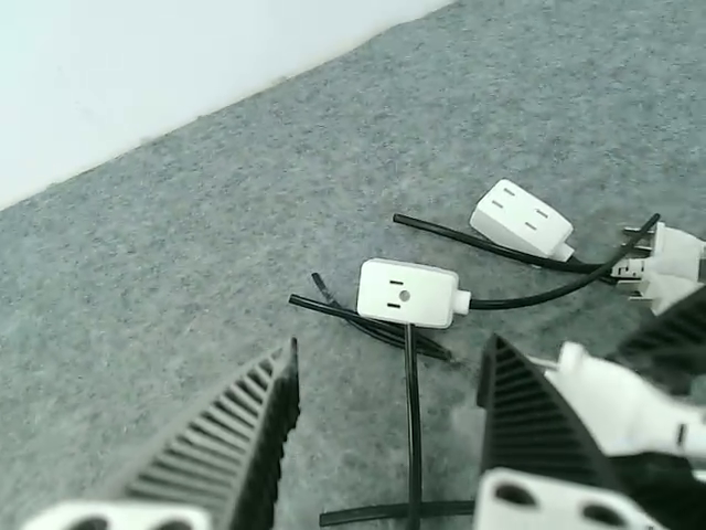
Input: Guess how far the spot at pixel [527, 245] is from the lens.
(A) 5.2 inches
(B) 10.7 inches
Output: B
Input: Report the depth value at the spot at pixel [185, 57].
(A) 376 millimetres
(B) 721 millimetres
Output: A
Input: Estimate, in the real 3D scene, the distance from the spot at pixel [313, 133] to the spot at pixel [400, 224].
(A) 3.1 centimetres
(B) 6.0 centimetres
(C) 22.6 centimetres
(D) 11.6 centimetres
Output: D
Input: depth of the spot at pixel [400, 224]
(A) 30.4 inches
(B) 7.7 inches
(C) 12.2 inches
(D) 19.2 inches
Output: C
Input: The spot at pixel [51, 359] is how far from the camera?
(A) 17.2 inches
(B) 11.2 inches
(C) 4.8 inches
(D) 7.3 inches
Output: B
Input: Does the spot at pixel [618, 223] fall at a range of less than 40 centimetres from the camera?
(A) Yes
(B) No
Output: A
